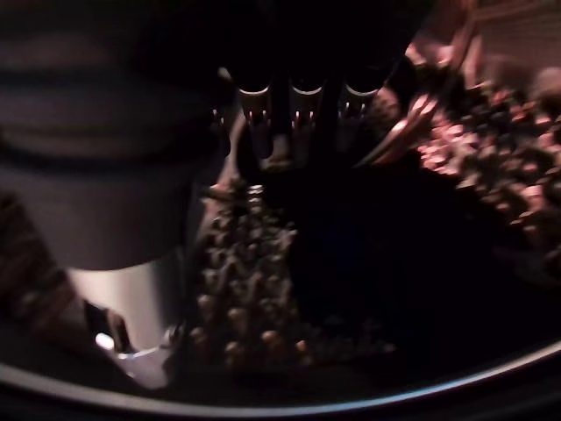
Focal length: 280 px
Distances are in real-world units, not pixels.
What distance separates the spot at (381, 132) from the spot at (472, 375)? -> 0.105 m
What distance separates the spot at (172, 378) from the spot at (16, 344)? -> 0.067 m
What distance separates the spot at (155, 331) from the spot at (167, 336)? -> 0.005 m
Estimate the camera's range to the spot at (472, 375). -> 0.096 m
